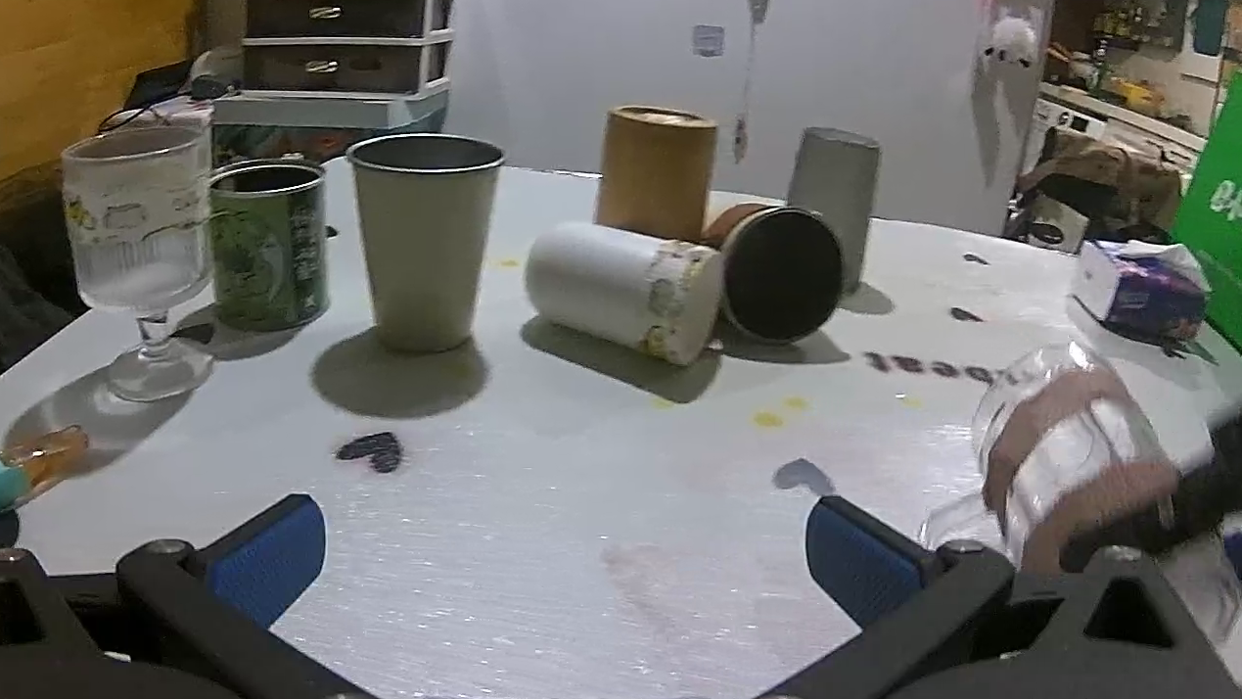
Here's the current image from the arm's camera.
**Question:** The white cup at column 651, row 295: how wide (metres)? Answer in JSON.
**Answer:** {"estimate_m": 0.060}

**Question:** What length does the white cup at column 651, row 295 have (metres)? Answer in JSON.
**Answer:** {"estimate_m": 0.109}

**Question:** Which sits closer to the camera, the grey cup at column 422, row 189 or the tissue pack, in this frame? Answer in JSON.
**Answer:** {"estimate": "grey cup"}

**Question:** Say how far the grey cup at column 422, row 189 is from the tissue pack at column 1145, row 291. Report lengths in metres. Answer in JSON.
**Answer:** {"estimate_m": 0.600}

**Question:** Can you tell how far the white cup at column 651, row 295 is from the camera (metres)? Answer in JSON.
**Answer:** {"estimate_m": 0.375}

